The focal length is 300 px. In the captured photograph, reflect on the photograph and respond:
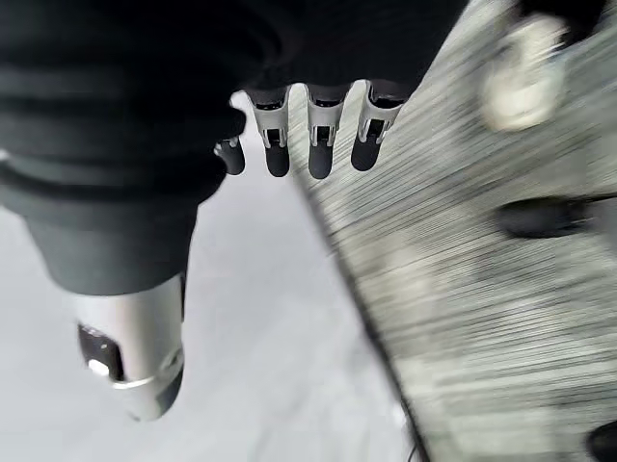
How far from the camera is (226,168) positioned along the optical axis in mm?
69

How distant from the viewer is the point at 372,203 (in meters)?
0.72

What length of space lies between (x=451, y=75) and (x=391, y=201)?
0.27 metres

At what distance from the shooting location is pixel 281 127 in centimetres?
15.3

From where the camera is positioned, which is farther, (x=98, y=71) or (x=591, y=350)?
(x=591, y=350)

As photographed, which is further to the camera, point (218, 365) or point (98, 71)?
point (218, 365)

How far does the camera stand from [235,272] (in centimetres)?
42.9

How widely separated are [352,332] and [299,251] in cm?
19.2

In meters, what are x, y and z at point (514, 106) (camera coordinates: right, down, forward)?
(0.403, -0.254, 0.555)

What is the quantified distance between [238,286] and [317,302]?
175 millimetres

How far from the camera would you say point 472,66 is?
0.58 metres

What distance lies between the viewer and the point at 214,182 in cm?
6.5

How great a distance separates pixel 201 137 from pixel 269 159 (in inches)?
4.78

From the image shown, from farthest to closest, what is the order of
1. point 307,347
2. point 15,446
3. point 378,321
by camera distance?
point 378,321 > point 307,347 > point 15,446

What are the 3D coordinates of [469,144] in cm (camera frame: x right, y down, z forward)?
(34.7, -19.9, 60.2)

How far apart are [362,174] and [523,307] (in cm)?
42.7

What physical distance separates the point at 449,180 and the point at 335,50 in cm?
64.4

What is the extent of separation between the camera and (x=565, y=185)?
538 millimetres

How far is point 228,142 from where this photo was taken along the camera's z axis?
0.447 ft

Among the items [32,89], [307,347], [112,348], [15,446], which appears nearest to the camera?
[32,89]

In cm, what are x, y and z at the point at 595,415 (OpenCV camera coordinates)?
(57.3, 32.3, 56.3)

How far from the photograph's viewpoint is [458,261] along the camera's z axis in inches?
25.48

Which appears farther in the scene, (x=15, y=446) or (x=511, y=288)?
(x=511, y=288)
